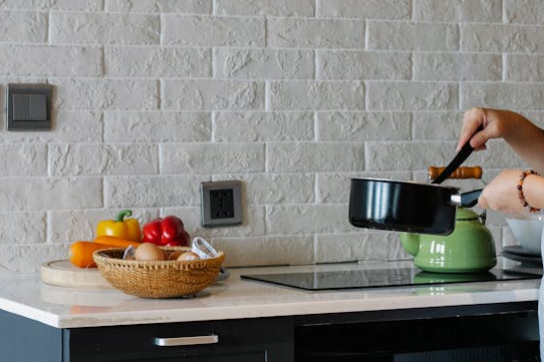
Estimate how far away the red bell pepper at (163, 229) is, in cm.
277.0
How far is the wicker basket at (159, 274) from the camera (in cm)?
234.8
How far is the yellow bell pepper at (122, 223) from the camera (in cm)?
278.9
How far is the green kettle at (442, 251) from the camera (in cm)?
284.2
